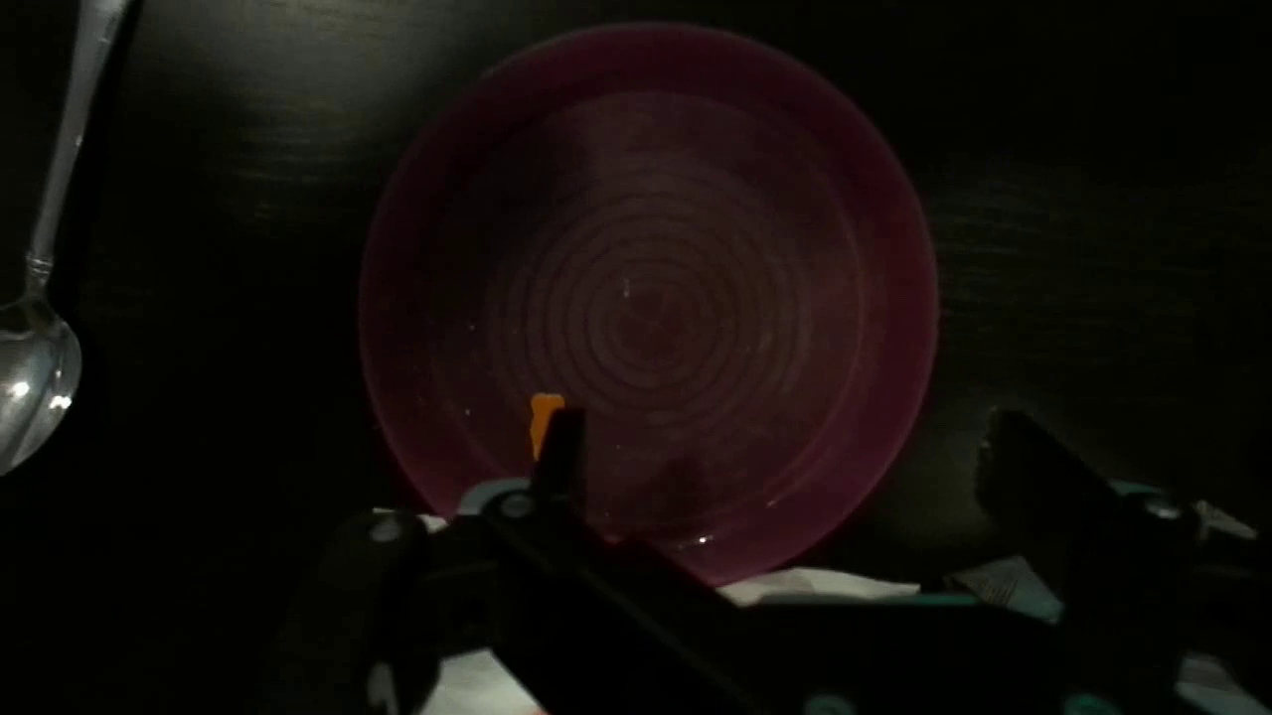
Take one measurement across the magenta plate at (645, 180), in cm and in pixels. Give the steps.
Physical span ~ 19.6 cm
Edges: (372, 221), (932, 360)
Apparent span = sqrt((932 - 372)**2 + (360 - 221)**2) = 577 px
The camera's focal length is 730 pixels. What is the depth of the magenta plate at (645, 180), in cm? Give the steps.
Depth = focal length * physical span / apparent span = 730 * 19.6 / 577 = 24.8 cm
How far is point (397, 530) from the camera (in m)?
0.107
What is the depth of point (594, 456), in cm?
26.2
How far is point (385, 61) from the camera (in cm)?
22.9
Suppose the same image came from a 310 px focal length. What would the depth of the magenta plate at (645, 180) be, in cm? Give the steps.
Depth = focal length * physical span / apparent span = 310 * 19.6 / 577 = 10.5 cm
